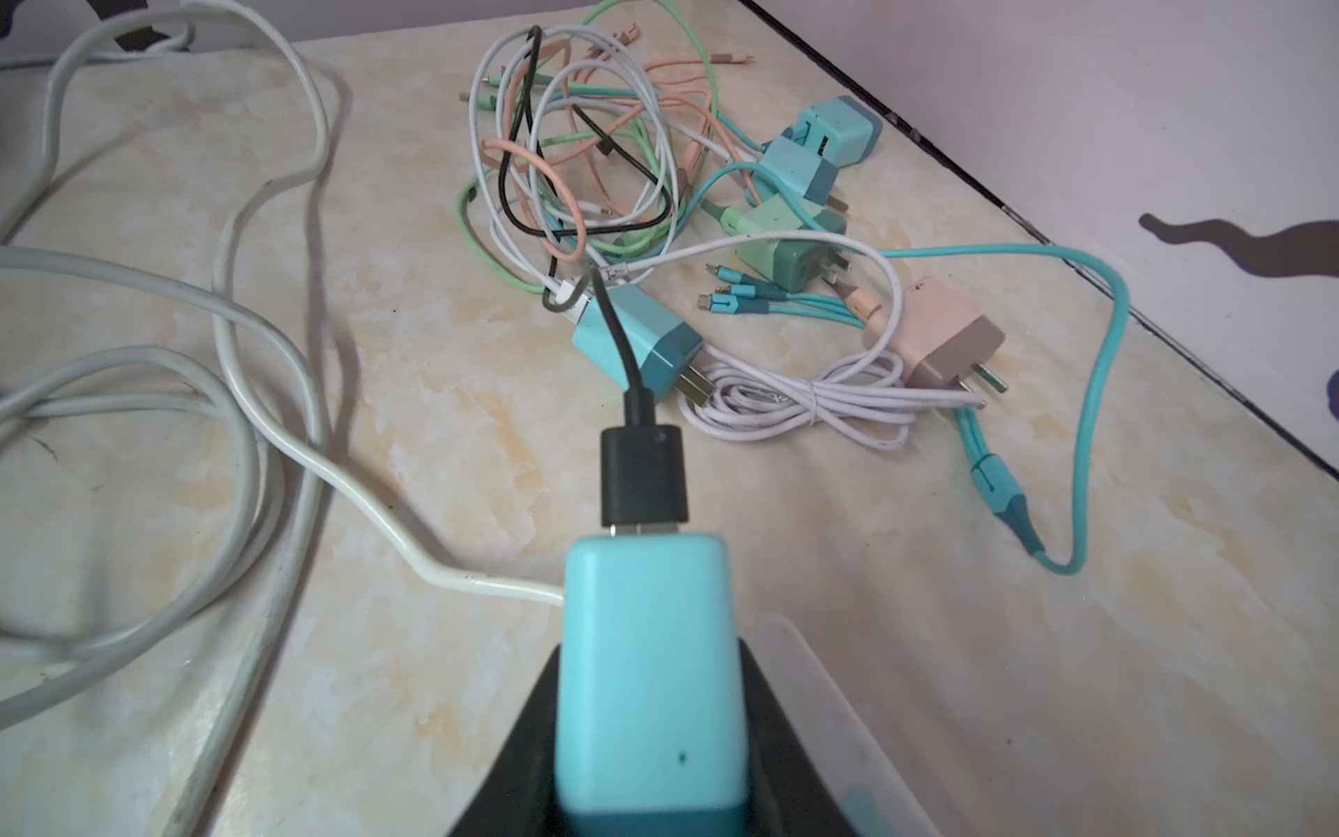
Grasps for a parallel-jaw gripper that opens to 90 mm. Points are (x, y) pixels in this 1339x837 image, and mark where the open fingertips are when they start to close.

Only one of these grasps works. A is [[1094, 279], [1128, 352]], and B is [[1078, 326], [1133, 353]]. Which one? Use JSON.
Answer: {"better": "B", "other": "slips"}

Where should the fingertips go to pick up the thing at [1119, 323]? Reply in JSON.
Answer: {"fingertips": [[1079, 322], [1131, 352]]}

